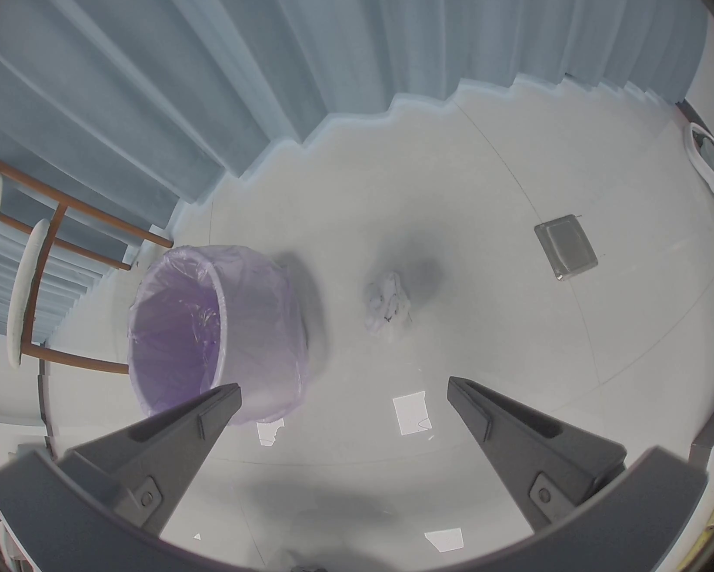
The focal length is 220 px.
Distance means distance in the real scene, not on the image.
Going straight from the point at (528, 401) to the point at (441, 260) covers 29.7 centimeters.
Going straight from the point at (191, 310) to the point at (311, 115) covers 55.0 centimeters.
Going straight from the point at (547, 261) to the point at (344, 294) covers 40.0 centimeters.
